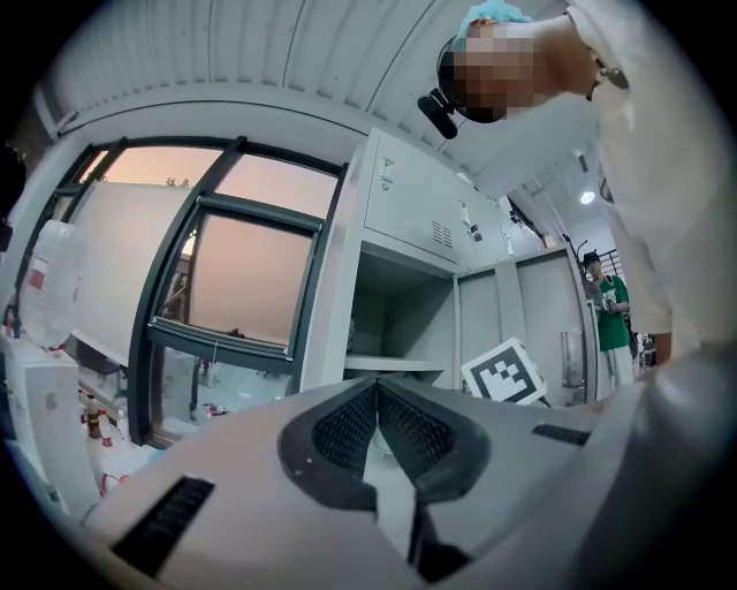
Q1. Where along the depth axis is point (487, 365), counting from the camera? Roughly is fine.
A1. 15cm

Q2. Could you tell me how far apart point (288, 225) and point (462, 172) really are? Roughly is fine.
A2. 168cm

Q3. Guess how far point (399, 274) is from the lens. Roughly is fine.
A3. 45cm

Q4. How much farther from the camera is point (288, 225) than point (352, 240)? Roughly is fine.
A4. 73cm

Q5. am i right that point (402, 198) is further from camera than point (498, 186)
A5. no

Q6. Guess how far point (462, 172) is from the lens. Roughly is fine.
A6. 141cm

